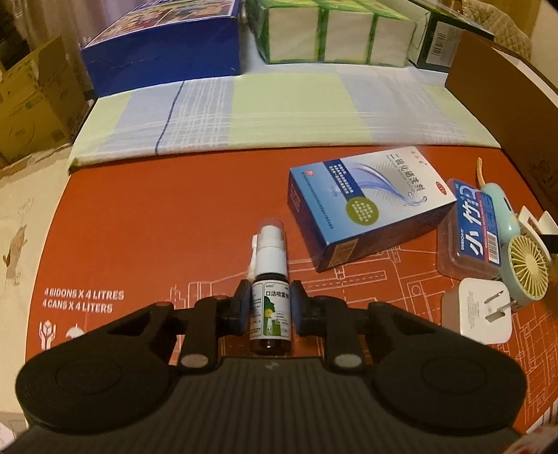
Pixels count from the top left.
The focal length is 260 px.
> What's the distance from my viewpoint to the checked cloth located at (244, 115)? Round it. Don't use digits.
Twenty-six centimetres
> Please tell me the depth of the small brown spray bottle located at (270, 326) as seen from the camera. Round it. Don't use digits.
Twelve centimetres
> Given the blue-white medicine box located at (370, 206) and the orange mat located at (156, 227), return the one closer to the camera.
The blue-white medicine box
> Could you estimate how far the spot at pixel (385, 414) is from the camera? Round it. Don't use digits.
Four centimetres
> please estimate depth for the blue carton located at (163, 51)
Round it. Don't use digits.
Twenty-six centimetres
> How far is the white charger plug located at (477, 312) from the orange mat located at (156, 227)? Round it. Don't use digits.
Twenty-five centimetres
